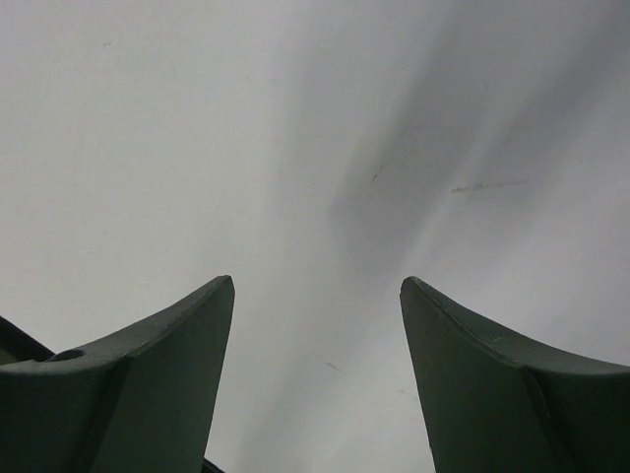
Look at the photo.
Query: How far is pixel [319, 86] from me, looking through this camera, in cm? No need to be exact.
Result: 20 cm
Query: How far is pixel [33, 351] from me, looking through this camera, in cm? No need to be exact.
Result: 37 cm
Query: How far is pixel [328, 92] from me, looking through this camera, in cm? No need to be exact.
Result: 20 cm
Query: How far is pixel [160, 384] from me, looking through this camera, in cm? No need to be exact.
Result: 8 cm
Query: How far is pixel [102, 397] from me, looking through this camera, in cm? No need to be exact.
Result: 6 cm
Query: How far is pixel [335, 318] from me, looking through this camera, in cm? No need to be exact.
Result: 23 cm
